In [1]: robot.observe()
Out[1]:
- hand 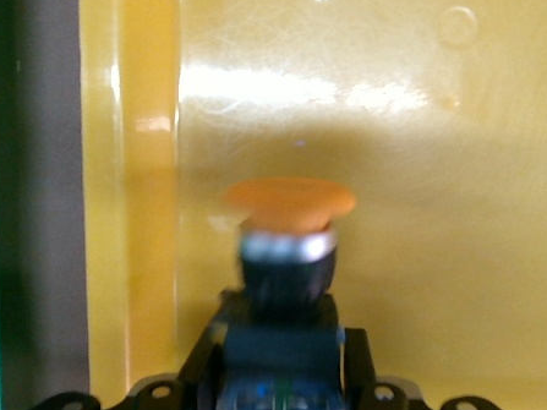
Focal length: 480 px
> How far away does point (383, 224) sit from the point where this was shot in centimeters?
The depth is 19.1 centimetres.
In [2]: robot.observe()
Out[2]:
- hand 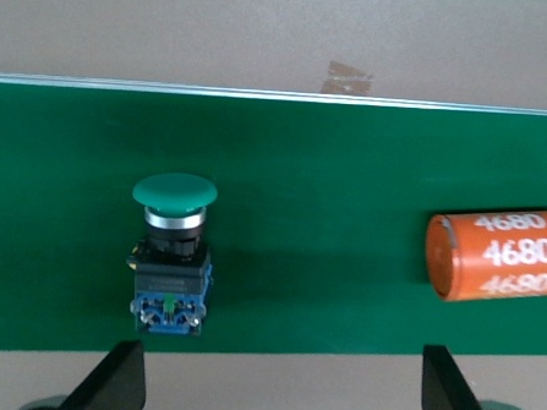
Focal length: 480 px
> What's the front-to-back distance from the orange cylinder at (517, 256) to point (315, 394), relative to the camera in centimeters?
15.0 centimetres more distance.
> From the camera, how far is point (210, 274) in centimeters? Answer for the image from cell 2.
That's 25.2 centimetres.
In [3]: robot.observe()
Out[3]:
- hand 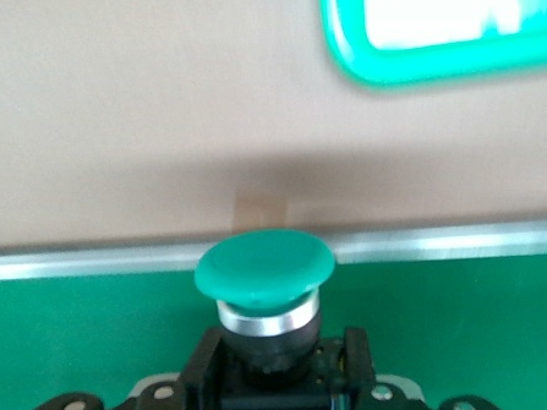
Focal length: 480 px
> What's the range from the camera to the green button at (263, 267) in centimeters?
Close to 13.5 centimetres.
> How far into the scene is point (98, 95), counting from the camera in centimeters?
It's 26.8 centimetres away.
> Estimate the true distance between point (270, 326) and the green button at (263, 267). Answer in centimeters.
Straight line: 1.6 centimetres.
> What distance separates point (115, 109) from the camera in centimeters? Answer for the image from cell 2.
Roughly 23.3 centimetres from the viewpoint.
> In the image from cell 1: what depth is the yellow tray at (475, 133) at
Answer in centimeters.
Around 18.2 centimetres.
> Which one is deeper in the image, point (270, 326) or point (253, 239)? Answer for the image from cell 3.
Point (253, 239) is the more distant one.
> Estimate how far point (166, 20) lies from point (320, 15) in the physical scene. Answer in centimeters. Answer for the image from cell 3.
About 8.1 centimetres.
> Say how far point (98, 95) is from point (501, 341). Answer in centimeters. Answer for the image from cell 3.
Estimated: 23.6 centimetres.
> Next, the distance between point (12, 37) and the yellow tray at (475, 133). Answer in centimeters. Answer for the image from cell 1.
Estimated: 18.3 centimetres.
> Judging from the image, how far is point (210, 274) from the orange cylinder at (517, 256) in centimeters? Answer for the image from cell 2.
Close to 15.7 centimetres.
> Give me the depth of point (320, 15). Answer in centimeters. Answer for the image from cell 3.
About 23.8 centimetres.
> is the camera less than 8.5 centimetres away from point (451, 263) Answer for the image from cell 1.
No.
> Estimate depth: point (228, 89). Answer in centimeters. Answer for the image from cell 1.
It's 18.5 centimetres away.
